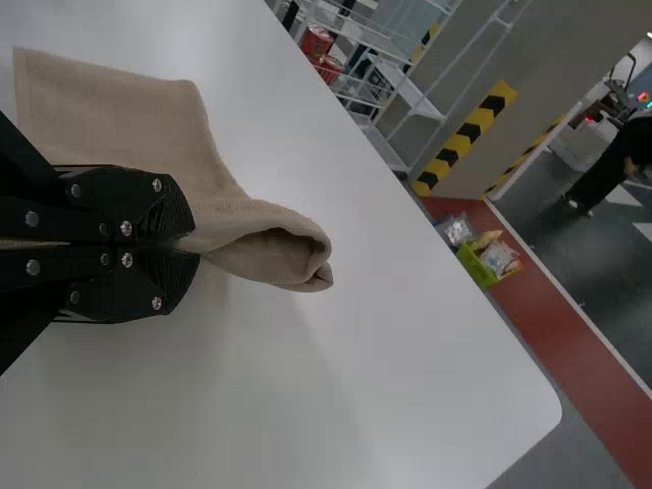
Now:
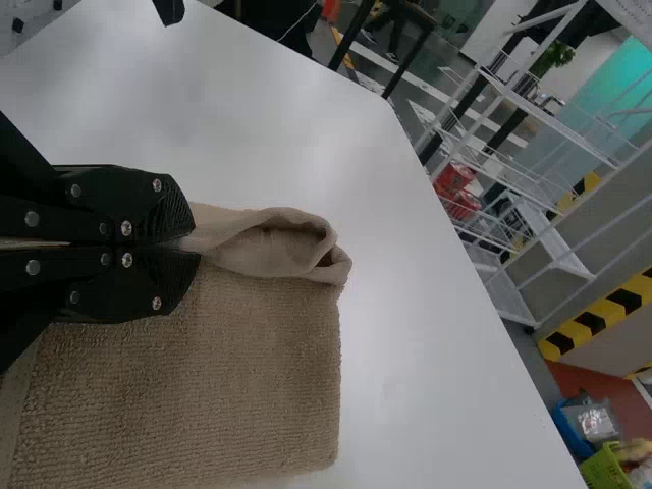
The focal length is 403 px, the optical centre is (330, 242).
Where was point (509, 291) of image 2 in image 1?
[382, 145]
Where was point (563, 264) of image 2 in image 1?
[420, 110]
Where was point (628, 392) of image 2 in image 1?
[481, 209]
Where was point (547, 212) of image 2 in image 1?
[404, 66]
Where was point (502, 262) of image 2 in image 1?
[372, 119]
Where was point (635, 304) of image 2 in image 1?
[476, 133]
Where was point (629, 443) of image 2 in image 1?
[479, 236]
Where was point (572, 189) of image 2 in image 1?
[419, 41]
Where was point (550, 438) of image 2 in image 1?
[390, 178]
